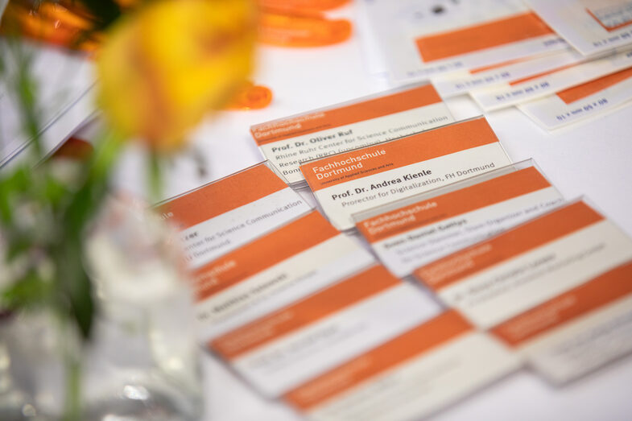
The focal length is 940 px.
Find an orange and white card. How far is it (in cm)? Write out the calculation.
Position in the image: (323, 330)
Edge pixels: (233, 365), (421, 291)
Apparent size = √((421 - 233)² + (365 - 291)²) = 202 px
Real size ≈ 7.9 cm
Distance = focal length · real size / apparent size = 940 · 7.9 / 202 = 36.8 cm
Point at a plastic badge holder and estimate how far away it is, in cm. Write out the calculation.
Position in the image: (456, 216)
Edge pixels: (369, 243), (551, 183)
Apparent size = √((551 - 369)² + (243 - 183)²) = 192 px
Real size ≈ 8.2 cm
Distance = focal length · real size / apparent size = 940 · 8.2 / 192 = 40.1 cm
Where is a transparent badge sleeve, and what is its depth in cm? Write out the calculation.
Position in the image: (401, 168)
Edge pixels: (314, 194), (499, 141)
Apparent size = √((499 - 314)² + (194 - 141)²) = 192 px
Real size ≈ 8.8 cm
Distance = focal length · real size / apparent size = 940 · 8.8 / 192 = 43.1 cm
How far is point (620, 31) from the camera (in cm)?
49.9
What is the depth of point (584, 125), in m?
0.464
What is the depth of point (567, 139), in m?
0.457
